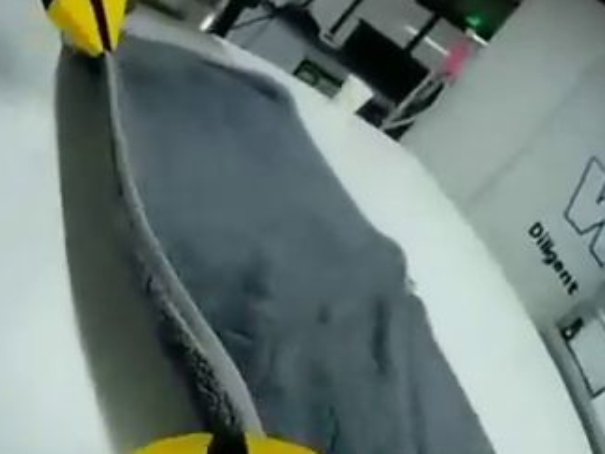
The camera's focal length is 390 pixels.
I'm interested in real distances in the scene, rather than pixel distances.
What is the distance between the spot at pixel (81,269) and the spot at pixel (492,178), measured point to point?
Answer:
276.2 cm
Check if the spot at pixel (286,103) is closer to camera than the spot at pixel (538,367). (Y/N)
Answer:
Y
Which is the more faraway one, the spot at pixel (32,316) or the spot at pixel (484,348)?
Answer:
the spot at pixel (484,348)
